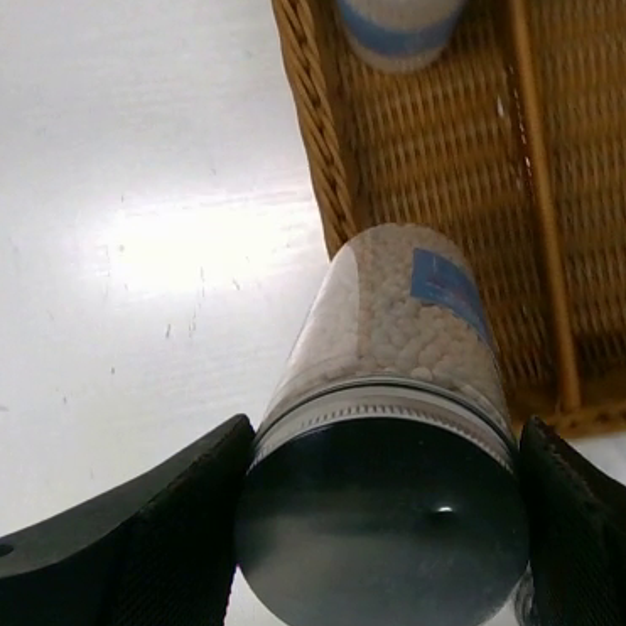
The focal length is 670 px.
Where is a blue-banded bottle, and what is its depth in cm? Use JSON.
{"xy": [395, 345], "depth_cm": 14.2}
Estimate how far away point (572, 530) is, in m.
0.10
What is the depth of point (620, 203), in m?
0.36
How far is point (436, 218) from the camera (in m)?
0.36
